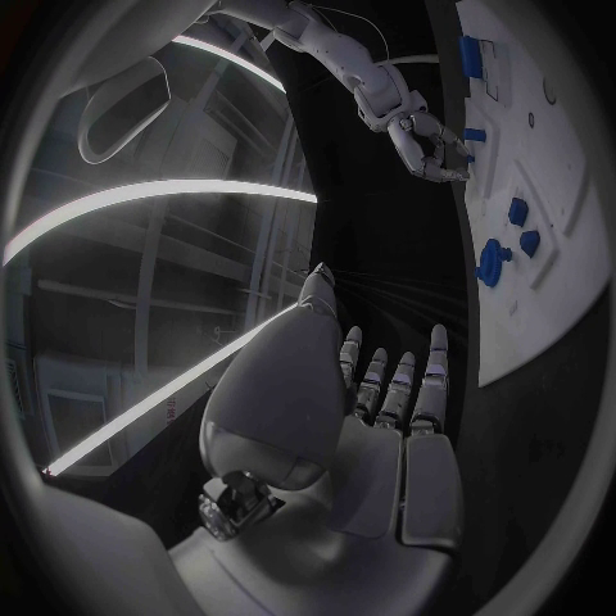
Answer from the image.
What is the depth value of the spot at pixel (190, 320) in meters? -> 1.92 m.
How far does the camera sit from the spot at pixel (199, 317) in meters? -> 2.02 m.
Give the 3D distance separating the spot at pixel (212, 291) and the spot at pixel (190, 320). In meters, please. -> 0.41 m.
Compared with the spot at pixel (175, 289), is the spot at pixel (388, 204) farther from the camera? (Y/N) -> N.
The spot at pixel (380, 226) and the spot at pixel (204, 254): which is further from the camera? -> The spot at pixel (204, 254).
How far is the spot at pixel (212, 291) from where the picture was taken in meters? -> 2.11 m.
How far is the spot at pixel (380, 226) located from the spot at pixel (388, 204) in meters? -> 0.15 m.
